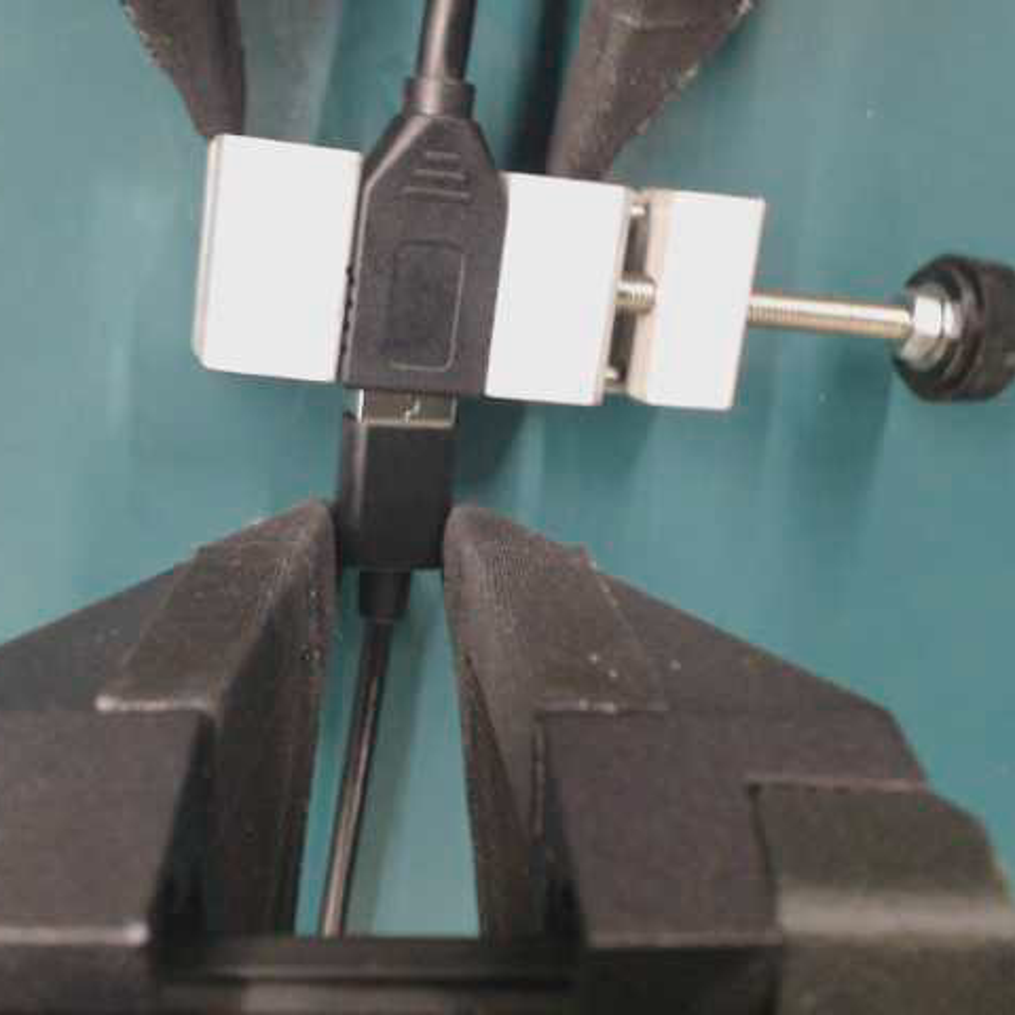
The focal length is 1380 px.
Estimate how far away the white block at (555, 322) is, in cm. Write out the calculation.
Real size ≈ 2.5 cm
Edge pixels: (548, 400), (569, 181)
Size in pixels = √((569 - 548)² + (400 - 181)²) = 220 px
Distance from the camera = focal length · real size / size in pixels = 1380 · 2.5 / 220 = 15.7 cm
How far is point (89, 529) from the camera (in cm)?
16.3
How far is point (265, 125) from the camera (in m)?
0.16
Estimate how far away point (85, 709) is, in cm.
8.4
